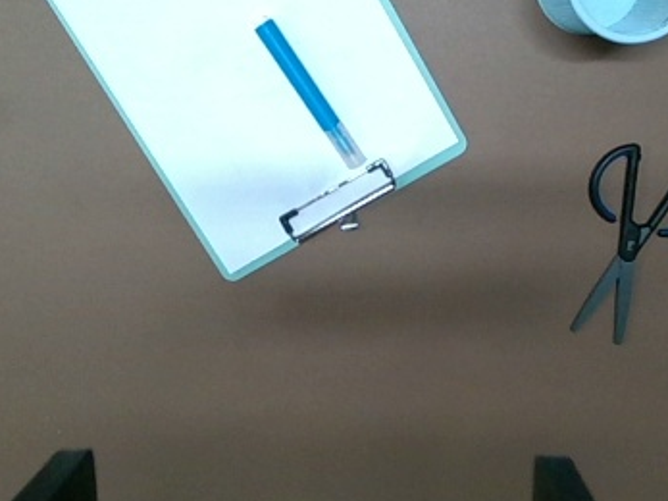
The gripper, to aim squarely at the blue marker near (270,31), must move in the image up.
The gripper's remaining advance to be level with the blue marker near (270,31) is 40.5 centimeters.
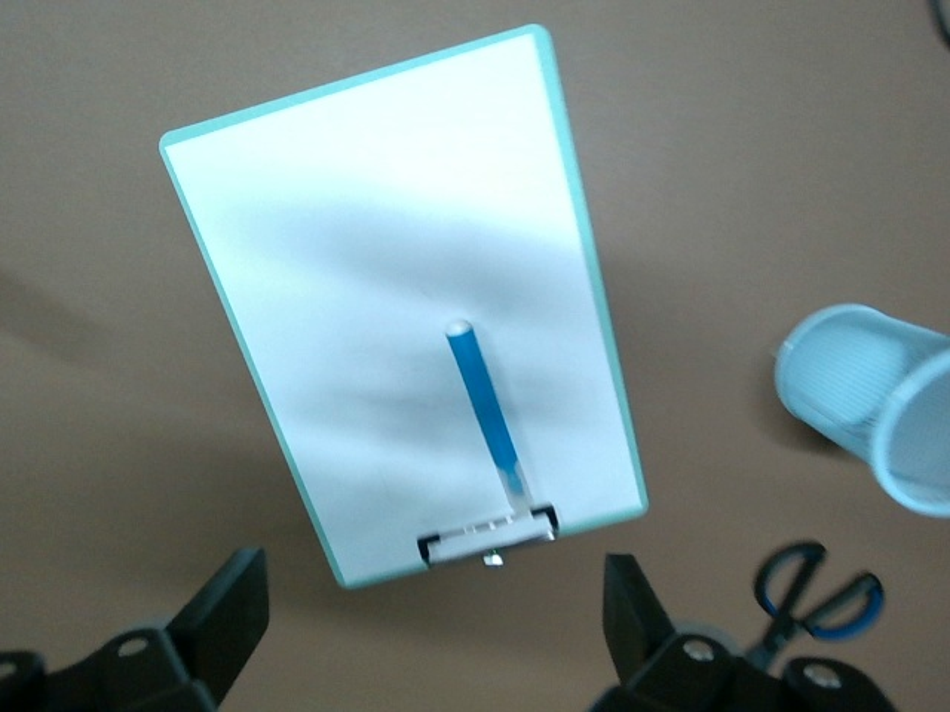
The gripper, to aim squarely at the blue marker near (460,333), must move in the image up.
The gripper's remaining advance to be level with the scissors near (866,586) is 23.5 centimeters.
